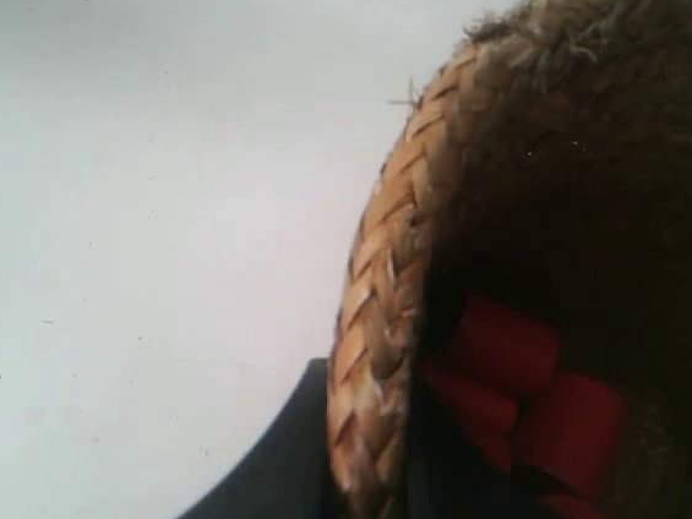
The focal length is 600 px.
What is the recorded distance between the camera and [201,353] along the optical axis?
1.057 ft

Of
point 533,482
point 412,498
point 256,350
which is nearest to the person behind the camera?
point 412,498

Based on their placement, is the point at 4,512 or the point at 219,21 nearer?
the point at 4,512

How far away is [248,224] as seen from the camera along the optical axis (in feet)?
1.18

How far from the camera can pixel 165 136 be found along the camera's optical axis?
1.217 ft

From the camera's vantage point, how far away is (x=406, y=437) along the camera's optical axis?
8.8 centimetres

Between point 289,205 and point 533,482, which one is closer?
point 533,482

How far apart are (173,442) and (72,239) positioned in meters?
0.12

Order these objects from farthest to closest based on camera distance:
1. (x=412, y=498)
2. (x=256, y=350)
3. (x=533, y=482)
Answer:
(x=256, y=350)
(x=533, y=482)
(x=412, y=498)

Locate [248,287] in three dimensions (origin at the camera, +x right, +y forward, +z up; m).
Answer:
(-0.056, 0.343, -0.016)

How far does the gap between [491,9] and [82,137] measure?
0.33 meters

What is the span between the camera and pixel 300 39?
430 mm

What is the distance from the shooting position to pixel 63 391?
0.30 meters

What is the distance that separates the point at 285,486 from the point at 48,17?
404mm

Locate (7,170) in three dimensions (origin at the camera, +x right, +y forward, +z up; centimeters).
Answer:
(-18.7, 33.8, 4.9)

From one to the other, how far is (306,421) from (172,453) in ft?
0.76

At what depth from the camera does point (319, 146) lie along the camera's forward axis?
0.40 meters

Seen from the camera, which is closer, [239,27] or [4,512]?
[4,512]

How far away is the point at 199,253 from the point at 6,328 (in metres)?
0.10

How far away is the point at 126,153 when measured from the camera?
36.0 centimetres

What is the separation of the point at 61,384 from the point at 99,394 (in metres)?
0.02

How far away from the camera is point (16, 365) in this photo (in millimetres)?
299

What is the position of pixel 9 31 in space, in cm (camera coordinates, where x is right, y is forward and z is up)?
(-20.9, 37.5, 14.2)
